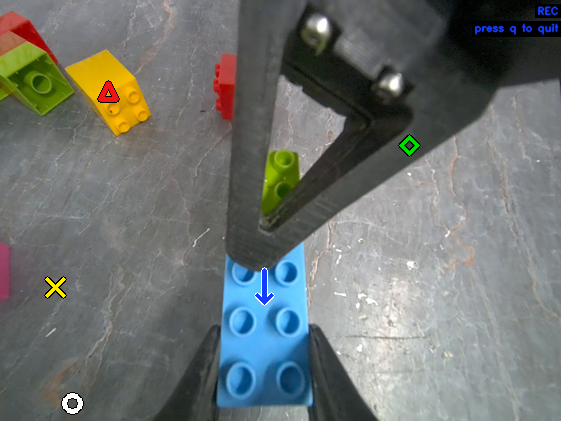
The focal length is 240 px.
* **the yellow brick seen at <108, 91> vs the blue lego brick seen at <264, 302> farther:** the yellow brick
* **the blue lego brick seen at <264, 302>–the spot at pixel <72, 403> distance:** 0.12 m
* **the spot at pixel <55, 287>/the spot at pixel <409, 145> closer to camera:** the spot at pixel <409, 145>
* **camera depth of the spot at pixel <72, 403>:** 0.11 m
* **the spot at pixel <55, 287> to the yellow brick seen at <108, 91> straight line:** 0.12 m
